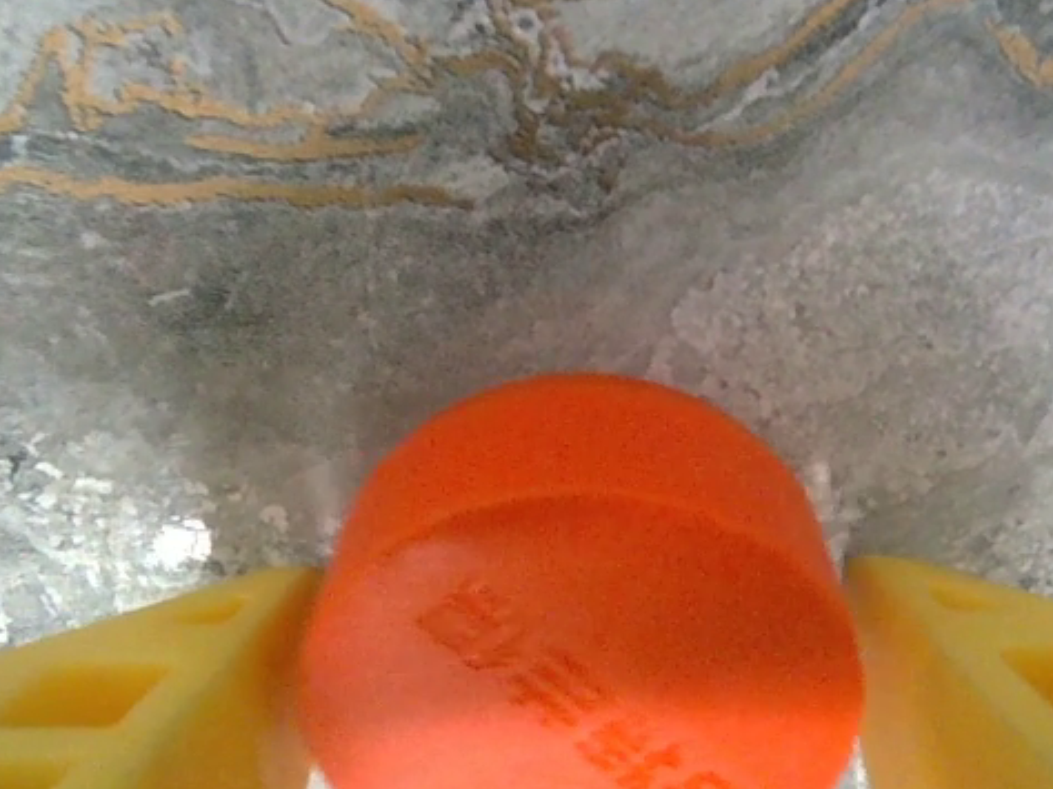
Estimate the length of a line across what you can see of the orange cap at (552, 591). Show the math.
Physical span ≈ 4.4 cm
Edge pixels: (323, 591), (838, 591)
Span in pixels = 838 - 323 = 515 px
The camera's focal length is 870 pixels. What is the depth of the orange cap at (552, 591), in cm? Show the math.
Depth = focal length · physical span / span in pixels = 870 · 4.4 / 515 = 7.4 cm
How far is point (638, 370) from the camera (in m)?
0.084
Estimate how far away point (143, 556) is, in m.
0.093
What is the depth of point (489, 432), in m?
0.076
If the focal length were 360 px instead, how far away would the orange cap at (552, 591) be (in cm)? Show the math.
Depth = focal length · physical span / span in pixels = 360 · 4.4 / 515 = 3.1 cm
